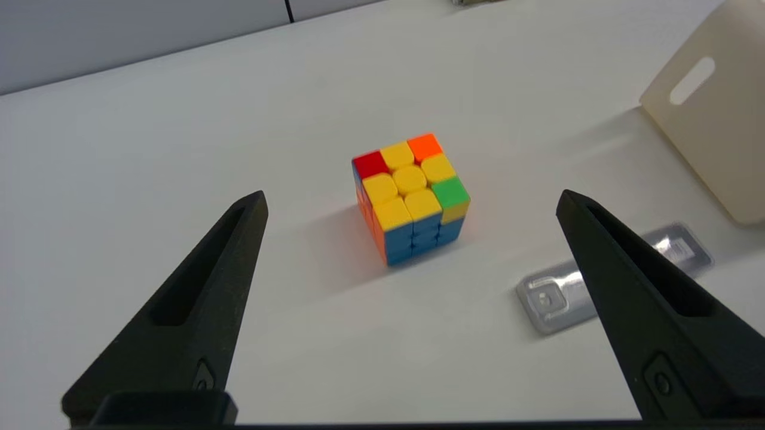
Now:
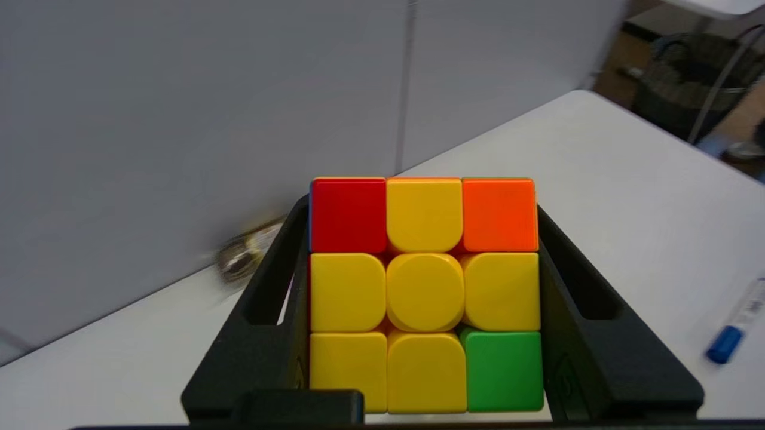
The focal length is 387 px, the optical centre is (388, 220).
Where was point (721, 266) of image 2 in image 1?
out of view
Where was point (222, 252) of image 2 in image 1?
out of view
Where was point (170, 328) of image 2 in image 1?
[403, 28]
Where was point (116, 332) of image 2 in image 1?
[356, 23]
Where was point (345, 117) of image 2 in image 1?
out of view
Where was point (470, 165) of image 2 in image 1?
out of view
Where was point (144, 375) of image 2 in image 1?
[385, 55]
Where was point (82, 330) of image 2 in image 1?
[327, 18]
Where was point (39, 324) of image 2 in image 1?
out of view
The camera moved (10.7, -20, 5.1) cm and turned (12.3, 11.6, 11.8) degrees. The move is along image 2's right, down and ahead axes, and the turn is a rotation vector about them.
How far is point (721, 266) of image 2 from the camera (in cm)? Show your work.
Match in image 1: out of view, so can't triangulate
Depth ≈ 42.2 cm
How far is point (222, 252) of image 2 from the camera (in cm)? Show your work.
Match in image 1: out of view, so can't triangulate
Depth ≈ 38.9 cm
